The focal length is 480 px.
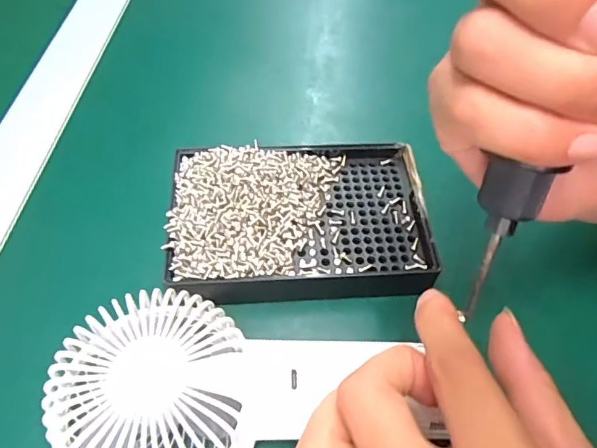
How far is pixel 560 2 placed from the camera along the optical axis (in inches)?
4.74

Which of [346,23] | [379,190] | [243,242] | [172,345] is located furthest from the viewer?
[346,23]

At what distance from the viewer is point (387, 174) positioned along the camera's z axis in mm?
285

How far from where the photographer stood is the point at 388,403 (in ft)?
0.49

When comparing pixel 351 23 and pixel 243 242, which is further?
pixel 351 23

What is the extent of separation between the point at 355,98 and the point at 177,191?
153 mm

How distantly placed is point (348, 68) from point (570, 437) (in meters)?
0.28

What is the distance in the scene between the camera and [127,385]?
184 mm

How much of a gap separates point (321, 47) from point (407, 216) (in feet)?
0.59

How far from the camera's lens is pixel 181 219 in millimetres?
246

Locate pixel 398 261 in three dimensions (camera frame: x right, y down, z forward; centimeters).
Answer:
(5.2, 2.0, 25.1)

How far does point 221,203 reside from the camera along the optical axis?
249 mm

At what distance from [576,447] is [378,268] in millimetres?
114

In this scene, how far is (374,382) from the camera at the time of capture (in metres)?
0.15

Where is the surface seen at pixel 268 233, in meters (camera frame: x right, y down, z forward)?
(-0.016, 0.005, 0.250)

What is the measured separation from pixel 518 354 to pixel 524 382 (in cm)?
1.1

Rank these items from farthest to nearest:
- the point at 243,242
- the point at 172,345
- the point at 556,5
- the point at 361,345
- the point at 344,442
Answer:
the point at 243,242 → the point at 361,345 → the point at 172,345 → the point at 344,442 → the point at 556,5

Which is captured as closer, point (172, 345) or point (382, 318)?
point (172, 345)

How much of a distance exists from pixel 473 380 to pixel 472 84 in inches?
3.58

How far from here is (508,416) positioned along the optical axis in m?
0.14

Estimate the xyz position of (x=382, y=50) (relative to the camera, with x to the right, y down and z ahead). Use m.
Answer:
(0.066, -0.137, 0.378)

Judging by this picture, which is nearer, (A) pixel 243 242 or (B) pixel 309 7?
(A) pixel 243 242

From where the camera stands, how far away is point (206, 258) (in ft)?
0.77
